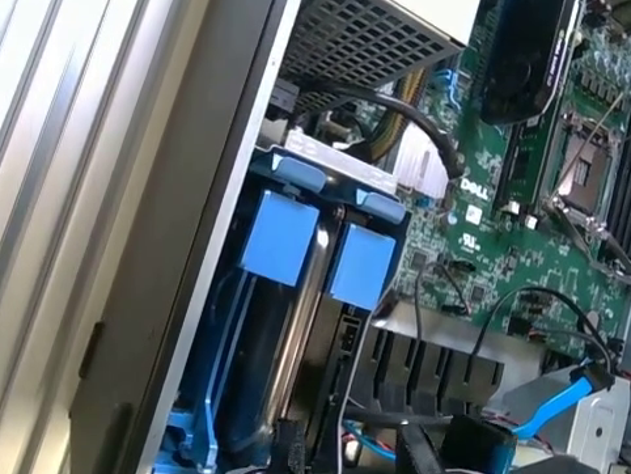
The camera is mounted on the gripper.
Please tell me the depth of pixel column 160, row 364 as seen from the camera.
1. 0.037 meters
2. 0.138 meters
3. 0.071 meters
2
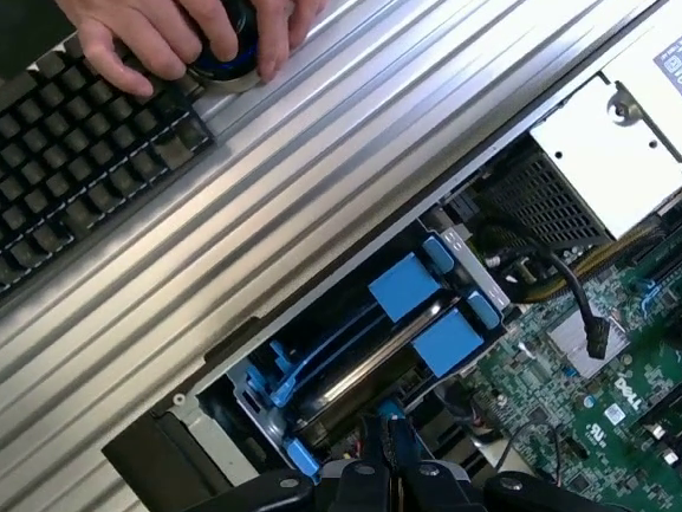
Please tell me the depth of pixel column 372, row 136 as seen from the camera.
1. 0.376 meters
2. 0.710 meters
1
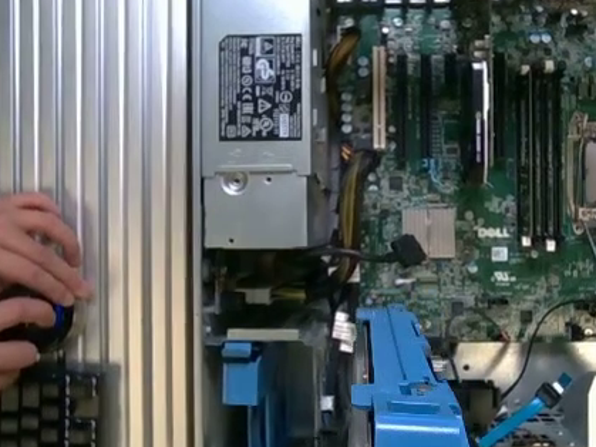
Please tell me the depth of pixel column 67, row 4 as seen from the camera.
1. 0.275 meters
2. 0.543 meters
2
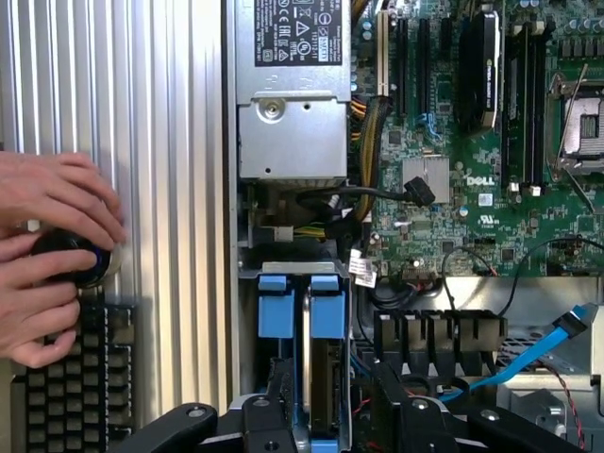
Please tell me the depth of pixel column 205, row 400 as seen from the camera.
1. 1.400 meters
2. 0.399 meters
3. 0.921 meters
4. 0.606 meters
2
